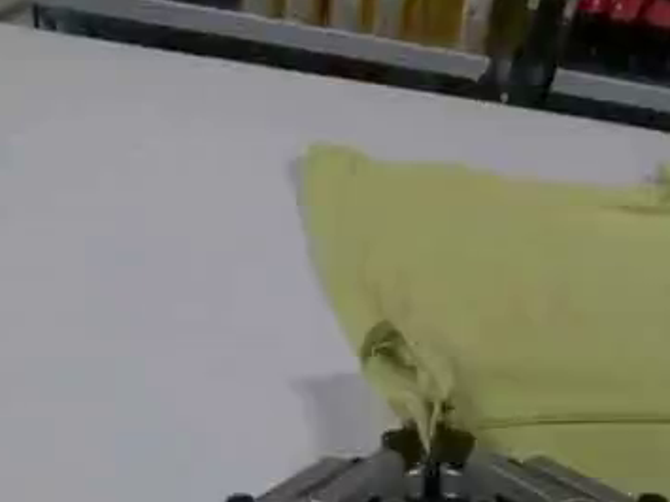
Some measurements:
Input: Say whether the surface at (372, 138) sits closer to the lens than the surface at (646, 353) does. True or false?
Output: false
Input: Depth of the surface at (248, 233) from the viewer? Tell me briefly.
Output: Depth: 13.3 inches.
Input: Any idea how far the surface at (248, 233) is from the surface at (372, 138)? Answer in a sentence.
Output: It's about 7.1 inches.
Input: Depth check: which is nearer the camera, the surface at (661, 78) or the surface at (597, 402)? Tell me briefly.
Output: The surface at (597, 402), it seems.
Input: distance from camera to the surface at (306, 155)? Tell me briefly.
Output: About 17.0 inches.
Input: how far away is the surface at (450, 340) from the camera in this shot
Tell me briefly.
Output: Approximately 10.5 inches.
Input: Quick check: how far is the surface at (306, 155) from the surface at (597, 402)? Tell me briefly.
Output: Best guess: 10.2 inches.
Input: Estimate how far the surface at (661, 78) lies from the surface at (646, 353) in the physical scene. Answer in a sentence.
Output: It comes to 38.9 inches.
